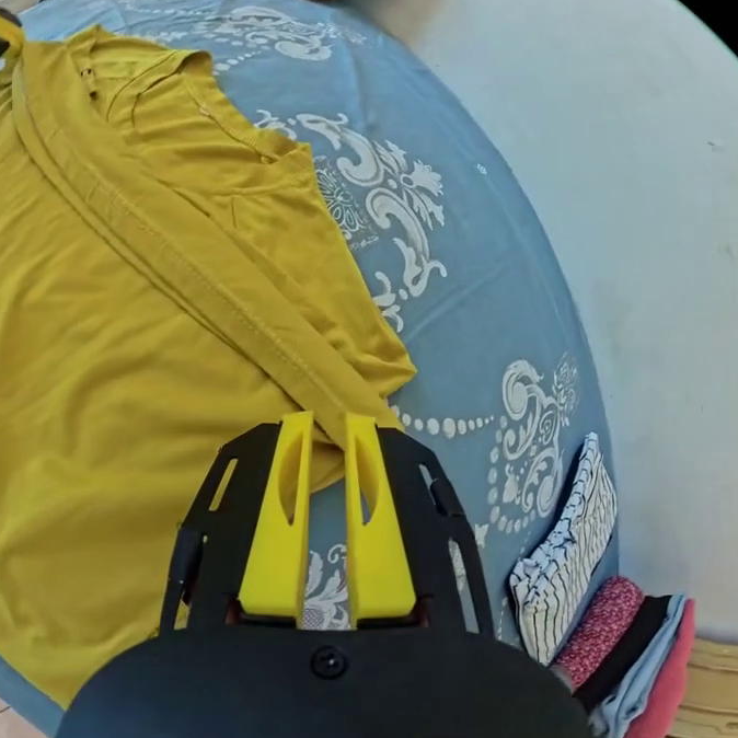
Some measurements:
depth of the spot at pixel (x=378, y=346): 27 cm
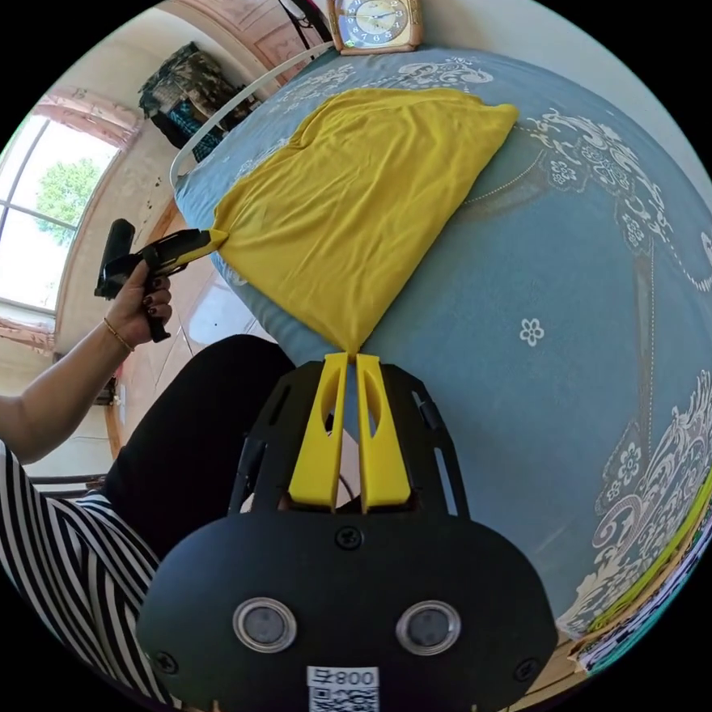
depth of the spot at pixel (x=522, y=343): 13 cm
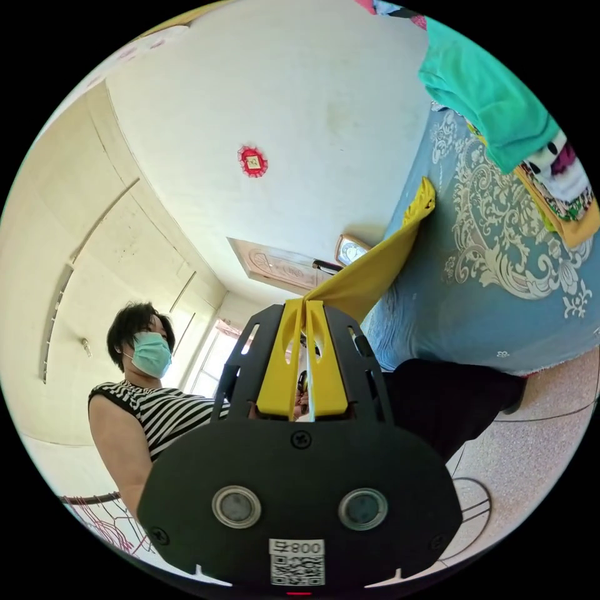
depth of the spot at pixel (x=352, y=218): 129 cm
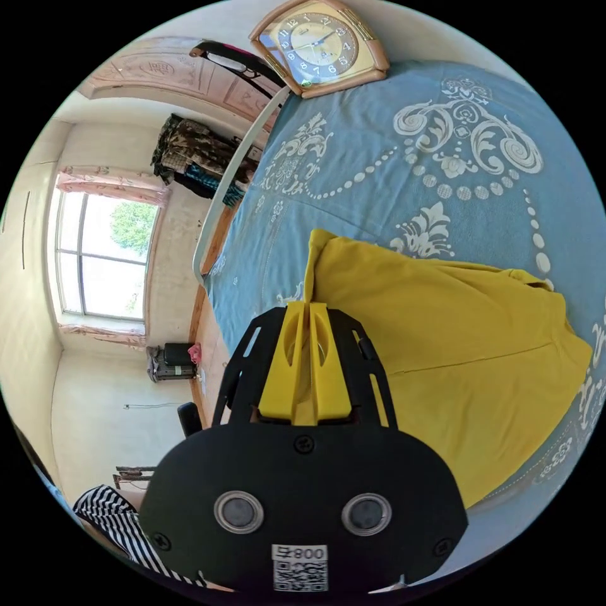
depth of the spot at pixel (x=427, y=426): 13 cm
